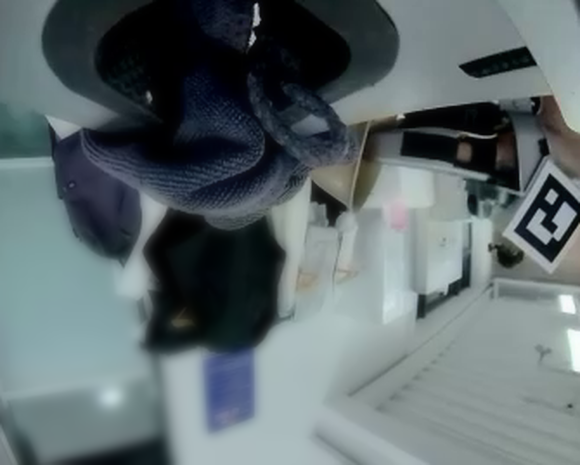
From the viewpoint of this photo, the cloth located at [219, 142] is 3.3 inches away.
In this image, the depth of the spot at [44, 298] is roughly 34.6 inches.
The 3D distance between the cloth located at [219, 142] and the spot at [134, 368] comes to 61.4 inches.
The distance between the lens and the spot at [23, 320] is 31.3 inches.
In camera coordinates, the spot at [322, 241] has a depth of 45.8 inches.
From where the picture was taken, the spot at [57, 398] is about 34.4 inches away.
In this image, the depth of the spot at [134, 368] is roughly 45.4 inches.
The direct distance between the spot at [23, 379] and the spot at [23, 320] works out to 13.2 inches.
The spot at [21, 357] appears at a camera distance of 29.8 inches.
